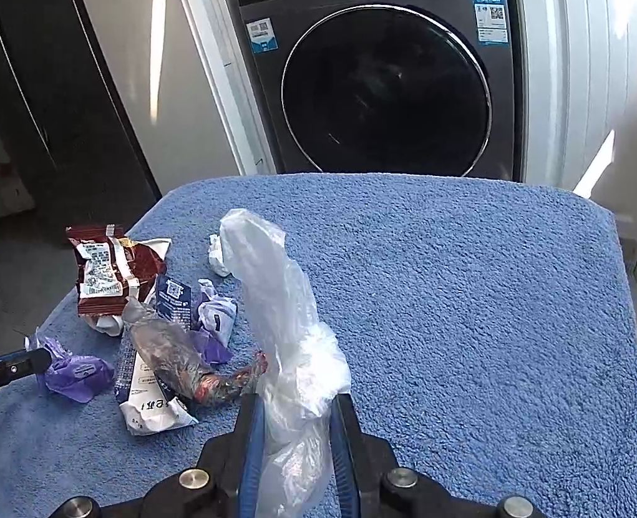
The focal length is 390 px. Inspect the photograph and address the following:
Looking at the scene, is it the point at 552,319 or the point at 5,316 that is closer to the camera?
the point at 552,319

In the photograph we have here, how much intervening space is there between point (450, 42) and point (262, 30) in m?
0.420

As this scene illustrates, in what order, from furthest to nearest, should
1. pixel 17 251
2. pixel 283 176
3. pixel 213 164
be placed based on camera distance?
pixel 17 251 > pixel 213 164 > pixel 283 176

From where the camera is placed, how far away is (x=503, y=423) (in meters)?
0.198

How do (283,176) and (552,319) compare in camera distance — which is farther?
(283,176)

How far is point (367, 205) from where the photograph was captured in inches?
16.34

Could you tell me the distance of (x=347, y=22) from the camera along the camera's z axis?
2.306 feet

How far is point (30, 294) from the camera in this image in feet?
4.861

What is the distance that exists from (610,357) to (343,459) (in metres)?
0.237

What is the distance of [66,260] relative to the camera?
1613 mm

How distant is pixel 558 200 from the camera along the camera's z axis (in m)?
0.362

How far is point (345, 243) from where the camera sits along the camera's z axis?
1.209ft

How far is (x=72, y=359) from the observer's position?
10.48 inches

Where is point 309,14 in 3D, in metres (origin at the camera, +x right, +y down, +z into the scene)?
(-0.010, -0.542, 0.722)

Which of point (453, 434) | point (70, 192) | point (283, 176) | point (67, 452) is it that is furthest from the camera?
point (70, 192)

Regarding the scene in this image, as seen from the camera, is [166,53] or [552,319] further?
[166,53]

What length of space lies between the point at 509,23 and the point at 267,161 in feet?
2.350

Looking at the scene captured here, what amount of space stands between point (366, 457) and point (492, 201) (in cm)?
36.0

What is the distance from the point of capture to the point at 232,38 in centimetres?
84.2

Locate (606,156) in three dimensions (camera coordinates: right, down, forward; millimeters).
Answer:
(687, -270, 707)

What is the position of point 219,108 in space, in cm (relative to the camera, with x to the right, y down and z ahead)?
(-23.8, -38.0, 88.4)

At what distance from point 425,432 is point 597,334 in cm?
15.5

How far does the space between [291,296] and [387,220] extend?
0.912 ft
